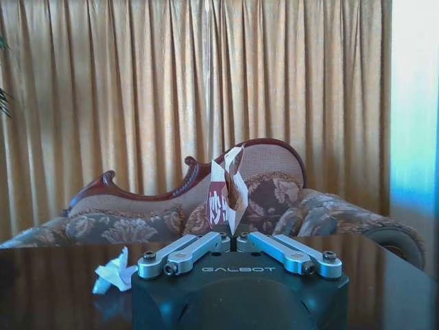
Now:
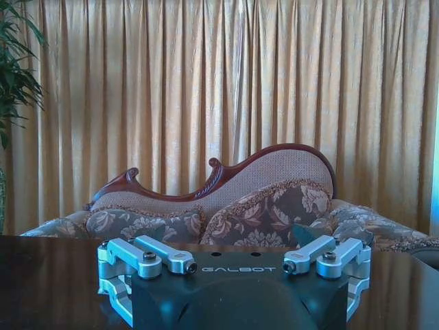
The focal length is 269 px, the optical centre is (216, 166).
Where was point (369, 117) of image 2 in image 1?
[333, 109]
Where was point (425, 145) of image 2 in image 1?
[384, 133]
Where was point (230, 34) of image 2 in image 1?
[198, 32]
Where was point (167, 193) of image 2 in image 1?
[145, 193]
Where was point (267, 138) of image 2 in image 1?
[239, 134]
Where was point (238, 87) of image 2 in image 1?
[209, 85]
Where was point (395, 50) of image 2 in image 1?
[353, 45]
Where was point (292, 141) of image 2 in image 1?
[264, 136]
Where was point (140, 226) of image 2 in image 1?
[120, 228]
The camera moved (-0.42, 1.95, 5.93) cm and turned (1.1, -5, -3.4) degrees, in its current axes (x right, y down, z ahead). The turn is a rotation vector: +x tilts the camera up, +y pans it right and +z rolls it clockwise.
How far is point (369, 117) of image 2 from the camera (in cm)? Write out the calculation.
Same point in image 1: (333, 109)
Lens distortion: small
Without the rotation = (333, 109) rotated by (-1.1, 5, 3.4) degrees = (365, 120)
Disparity in x = 365 - 369 = -4 px, too small to triangulate
Estimated depth ≈ 228.9 cm
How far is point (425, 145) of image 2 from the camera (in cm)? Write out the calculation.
Same point in image 1: (384, 133)
Lens distortion: small
Without the rotation = (384, 133) rotated by (-1.1, 5, 3.4) degrees = (420, 148)
Disparity in x = 420 - 425 = -5 px, too small to triangulate
Estimated depth ≈ 222.4 cm
